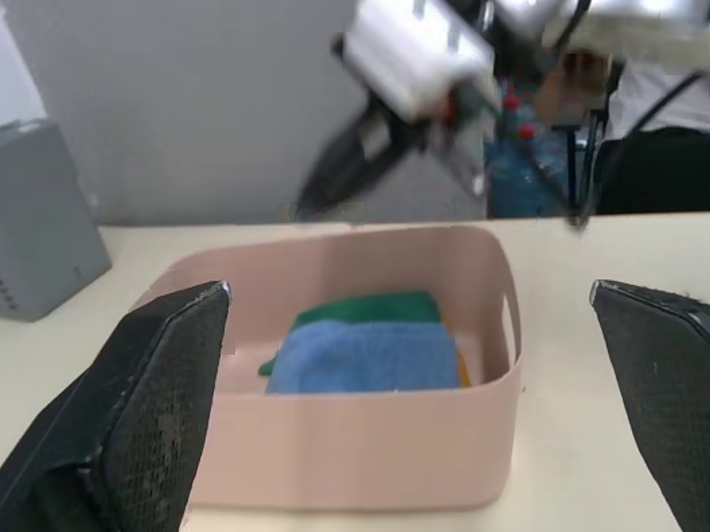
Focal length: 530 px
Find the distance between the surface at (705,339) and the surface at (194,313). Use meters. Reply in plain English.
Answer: Around 0.072 meters, point to point.
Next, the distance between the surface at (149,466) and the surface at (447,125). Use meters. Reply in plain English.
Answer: roughly 0.222 meters
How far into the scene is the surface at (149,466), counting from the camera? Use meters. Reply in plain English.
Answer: Close to 0.067 meters.
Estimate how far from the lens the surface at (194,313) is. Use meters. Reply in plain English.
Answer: About 0.084 meters.
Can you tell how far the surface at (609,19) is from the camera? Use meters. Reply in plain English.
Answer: The depth is 0.246 meters.
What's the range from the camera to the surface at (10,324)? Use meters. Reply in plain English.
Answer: Roughly 0.613 meters.
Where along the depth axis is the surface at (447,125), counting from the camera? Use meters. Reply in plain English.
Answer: Approximately 0.257 meters.
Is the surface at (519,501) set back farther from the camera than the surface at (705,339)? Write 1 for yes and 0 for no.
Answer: 1
